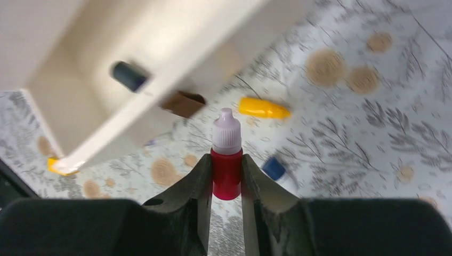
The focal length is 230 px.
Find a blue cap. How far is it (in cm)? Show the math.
Pixel: (273, 168)
Opposite edges: (266, 161), (281, 176)
Size in pixels = sqrt((281 - 266)^2 + (176 - 161)^2) = 21 px
True size ≈ 2.5 cm
Depth = focal length * true size / size in pixels = 230 * 2.5 / 21 = 27.4 cm
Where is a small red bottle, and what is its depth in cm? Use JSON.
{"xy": [226, 173], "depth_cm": 13.8}
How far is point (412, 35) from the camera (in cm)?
21.9
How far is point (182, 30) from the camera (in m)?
0.217
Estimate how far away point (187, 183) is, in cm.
9.5
